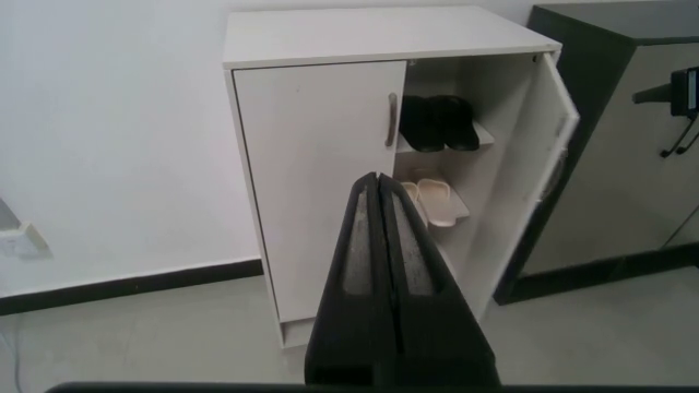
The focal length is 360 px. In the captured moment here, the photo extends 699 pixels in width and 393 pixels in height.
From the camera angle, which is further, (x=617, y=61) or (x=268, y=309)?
(x=268, y=309)

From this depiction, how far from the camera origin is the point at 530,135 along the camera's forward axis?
0.663m

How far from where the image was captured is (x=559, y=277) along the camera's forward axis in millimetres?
1151

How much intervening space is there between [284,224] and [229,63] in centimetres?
30.8

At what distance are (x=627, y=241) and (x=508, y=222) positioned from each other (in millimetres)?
654

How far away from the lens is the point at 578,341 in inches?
43.00

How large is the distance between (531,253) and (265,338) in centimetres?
78.8

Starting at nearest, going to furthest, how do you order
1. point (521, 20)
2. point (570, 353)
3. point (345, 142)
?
point (345, 142) < point (521, 20) < point (570, 353)

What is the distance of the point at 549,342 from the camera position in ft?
3.539

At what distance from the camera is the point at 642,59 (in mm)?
637

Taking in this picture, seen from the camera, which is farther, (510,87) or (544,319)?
(544,319)

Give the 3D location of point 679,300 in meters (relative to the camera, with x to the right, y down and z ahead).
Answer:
(1.146, 0.342, 1.218)

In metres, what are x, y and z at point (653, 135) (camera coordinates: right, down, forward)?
(0.694, -0.150, 0.799)

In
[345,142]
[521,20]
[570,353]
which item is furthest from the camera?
[570,353]

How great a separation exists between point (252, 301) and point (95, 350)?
0.442 meters

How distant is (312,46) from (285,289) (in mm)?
521

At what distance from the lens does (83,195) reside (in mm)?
870

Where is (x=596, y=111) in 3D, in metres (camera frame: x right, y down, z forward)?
(0.492, -0.179, 0.698)

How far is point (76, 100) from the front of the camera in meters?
0.730

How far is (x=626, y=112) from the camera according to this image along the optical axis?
716 millimetres

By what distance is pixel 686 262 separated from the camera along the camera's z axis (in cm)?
134.7

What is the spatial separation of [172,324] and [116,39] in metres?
0.776

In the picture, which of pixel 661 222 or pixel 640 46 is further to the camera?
pixel 661 222
